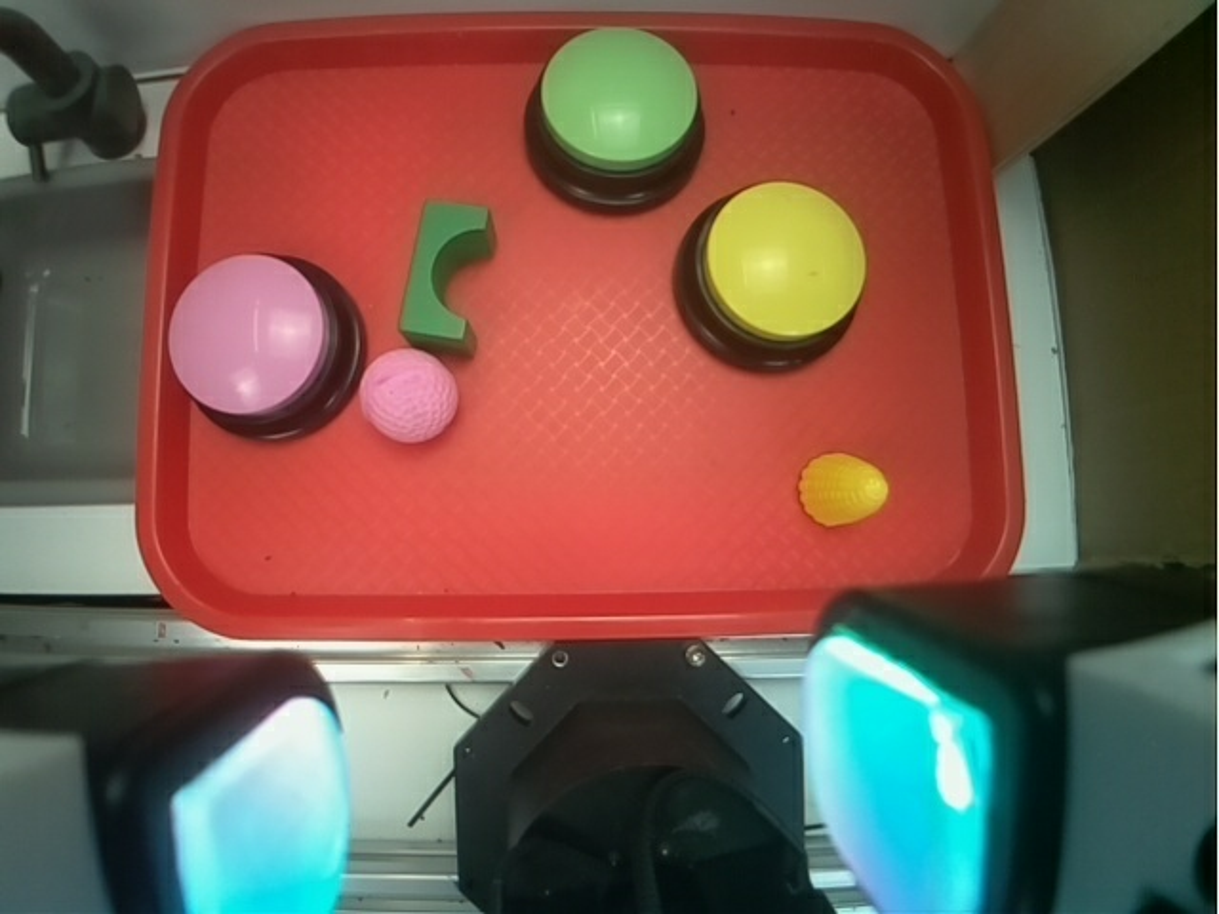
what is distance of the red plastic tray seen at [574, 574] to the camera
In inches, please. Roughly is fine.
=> 11
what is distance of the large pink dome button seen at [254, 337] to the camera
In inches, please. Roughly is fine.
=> 10
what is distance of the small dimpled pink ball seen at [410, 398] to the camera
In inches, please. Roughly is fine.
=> 10
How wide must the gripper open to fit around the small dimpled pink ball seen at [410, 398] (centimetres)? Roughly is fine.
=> 4
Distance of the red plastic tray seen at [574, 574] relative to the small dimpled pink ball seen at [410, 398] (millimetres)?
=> 106
